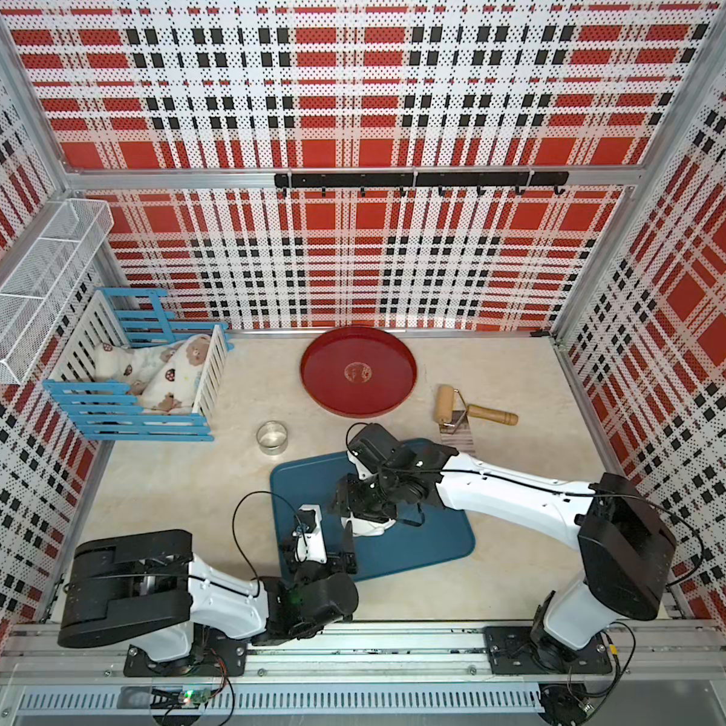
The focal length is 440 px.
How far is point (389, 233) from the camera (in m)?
1.055
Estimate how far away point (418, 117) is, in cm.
84.3
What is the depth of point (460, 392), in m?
1.084
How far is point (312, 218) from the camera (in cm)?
101.8
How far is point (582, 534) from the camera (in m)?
0.443
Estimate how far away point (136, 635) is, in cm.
45.4
